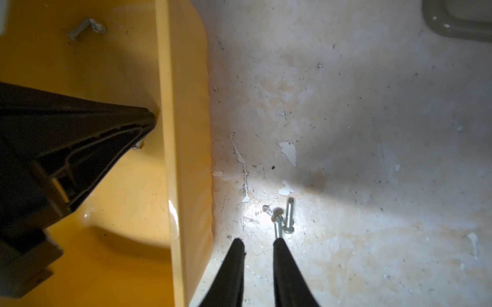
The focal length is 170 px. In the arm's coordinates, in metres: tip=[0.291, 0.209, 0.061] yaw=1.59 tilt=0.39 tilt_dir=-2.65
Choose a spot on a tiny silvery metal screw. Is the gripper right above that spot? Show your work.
Tiny silvery metal screw: at (287, 227)
Going straight down, the gripper lands at: (265, 208)
Error right in the image ≈ 0.020 m
Error up in the image ≈ -0.013 m
Image right, in the arm's axes = (cos(yaw), sin(yaw)) = (cos(1.59), sin(1.59)) = (-0.019, 1.000)
Image up, in the arm's axes = (-sin(yaw), cos(yaw)) = (-1.000, -0.019)
Move = error right * image right + error up * image up = 0.020 * (-0.019, 1.000) + (-0.013) * (-1.000, -0.019) = (0.013, 0.020) m
Goal = tip + move = (0.291, 0.209) + (0.013, 0.020) = (0.304, 0.229) m
Length of the move = sqrt(0.013^2 + 0.020^2) = 0.024 m
Lined up (within 0.02 m)? 0.024 >= 0.02, so no
